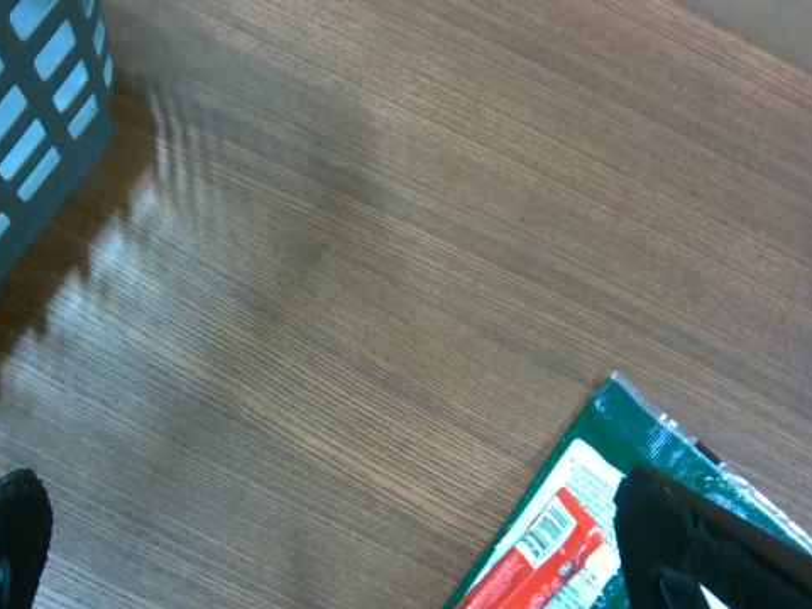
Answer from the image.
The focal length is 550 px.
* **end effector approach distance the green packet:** 16.2 centimeters.
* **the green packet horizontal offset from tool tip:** 15.4 centimeters right.
